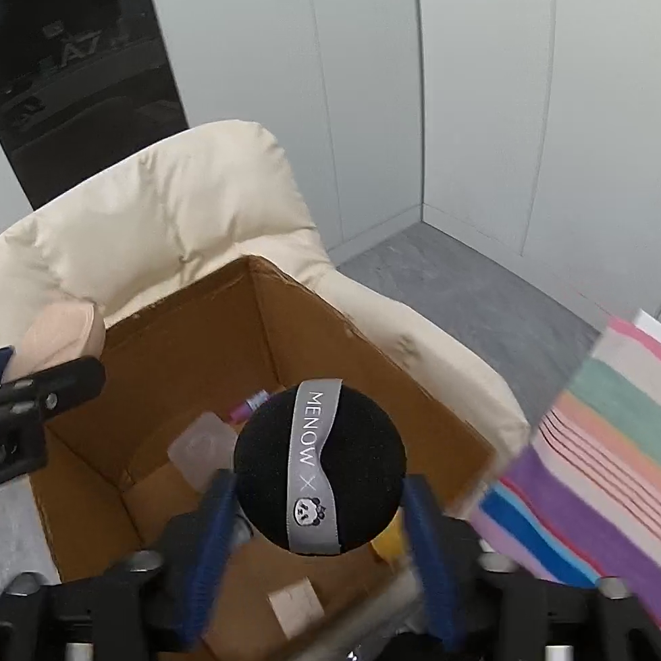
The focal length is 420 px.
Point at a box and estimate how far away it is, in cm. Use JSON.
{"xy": [314, 341], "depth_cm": 37.8}
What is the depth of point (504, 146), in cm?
95.4
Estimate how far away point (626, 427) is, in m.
0.40
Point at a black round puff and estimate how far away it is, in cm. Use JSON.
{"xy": [321, 470], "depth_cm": 10.7}
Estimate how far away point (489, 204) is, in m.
1.14
